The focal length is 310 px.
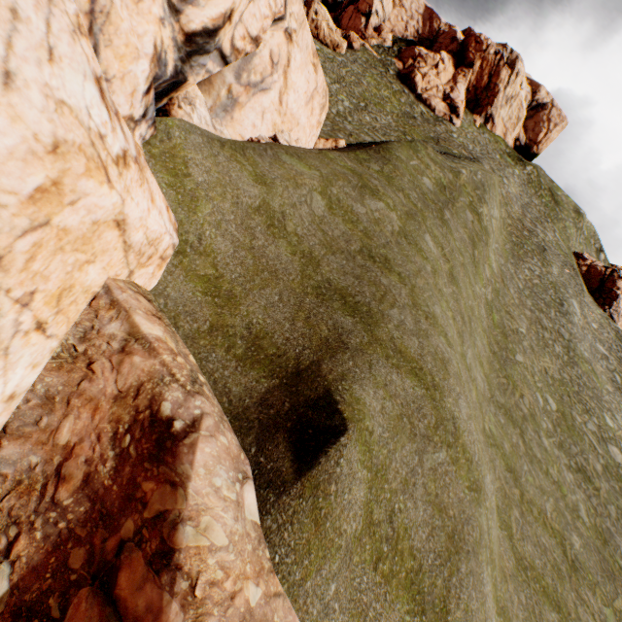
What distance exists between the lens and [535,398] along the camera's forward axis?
789 inches

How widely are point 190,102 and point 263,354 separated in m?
8.83

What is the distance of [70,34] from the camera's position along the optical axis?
15.8ft

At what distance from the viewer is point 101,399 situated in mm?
5625

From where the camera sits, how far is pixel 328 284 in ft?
35.8

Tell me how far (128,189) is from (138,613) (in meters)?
6.89

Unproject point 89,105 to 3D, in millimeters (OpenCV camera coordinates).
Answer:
(-3685, -3426, 5184)

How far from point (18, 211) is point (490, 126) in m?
69.3

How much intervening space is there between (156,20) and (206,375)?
8718 mm

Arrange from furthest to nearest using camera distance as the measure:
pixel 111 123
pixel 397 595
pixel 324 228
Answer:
pixel 324 228, pixel 397 595, pixel 111 123

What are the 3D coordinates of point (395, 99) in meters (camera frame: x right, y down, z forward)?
(11.98, -30.12, 44.31)

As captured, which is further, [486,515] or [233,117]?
[233,117]

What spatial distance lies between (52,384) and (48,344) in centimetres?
72

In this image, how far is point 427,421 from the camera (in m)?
8.96

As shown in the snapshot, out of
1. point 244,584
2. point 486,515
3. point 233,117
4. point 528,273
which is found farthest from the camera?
point 528,273

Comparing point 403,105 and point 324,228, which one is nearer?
point 324,228

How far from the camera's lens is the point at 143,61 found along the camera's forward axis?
293 inches

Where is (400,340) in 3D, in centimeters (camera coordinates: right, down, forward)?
(301, 99, 1041)

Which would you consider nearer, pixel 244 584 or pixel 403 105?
pixel 244 584

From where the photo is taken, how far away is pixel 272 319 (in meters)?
9.23

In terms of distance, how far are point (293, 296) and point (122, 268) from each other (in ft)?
16.0

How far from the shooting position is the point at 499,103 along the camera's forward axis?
53406 millimetres

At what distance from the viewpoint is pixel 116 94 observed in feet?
23.6
